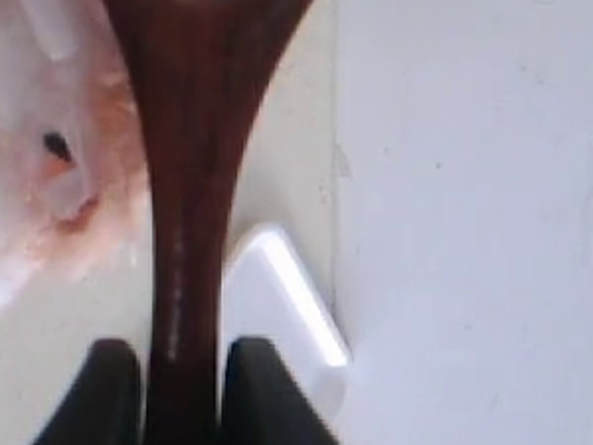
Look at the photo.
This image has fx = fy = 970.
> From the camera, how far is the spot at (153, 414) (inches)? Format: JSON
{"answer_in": 4.1}
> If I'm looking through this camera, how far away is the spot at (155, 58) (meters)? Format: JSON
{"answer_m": 0.105}
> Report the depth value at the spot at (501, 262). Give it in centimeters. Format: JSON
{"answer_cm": 56.0}
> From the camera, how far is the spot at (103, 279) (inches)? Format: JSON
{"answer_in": 17.1}
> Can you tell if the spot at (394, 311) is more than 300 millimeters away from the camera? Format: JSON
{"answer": true}
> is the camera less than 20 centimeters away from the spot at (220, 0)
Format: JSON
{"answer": true}
